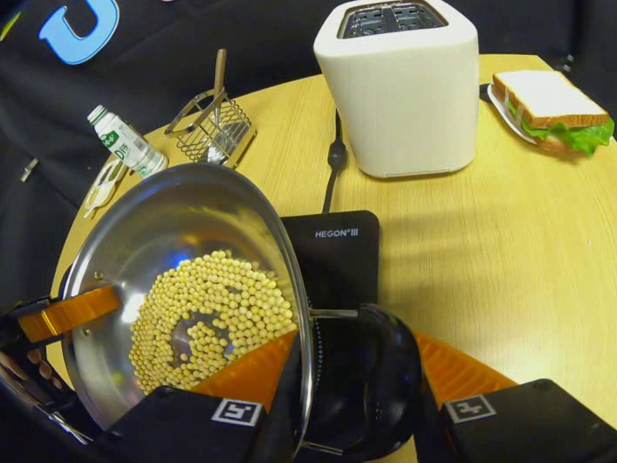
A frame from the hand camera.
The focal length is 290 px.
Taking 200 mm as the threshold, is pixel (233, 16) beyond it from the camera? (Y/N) Y.
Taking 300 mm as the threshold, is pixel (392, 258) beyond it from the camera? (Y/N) N.
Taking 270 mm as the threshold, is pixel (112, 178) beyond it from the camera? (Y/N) Y.
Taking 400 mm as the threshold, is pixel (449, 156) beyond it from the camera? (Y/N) N.
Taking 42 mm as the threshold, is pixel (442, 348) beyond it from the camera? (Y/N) Y.
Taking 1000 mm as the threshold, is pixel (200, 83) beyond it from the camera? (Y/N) N.
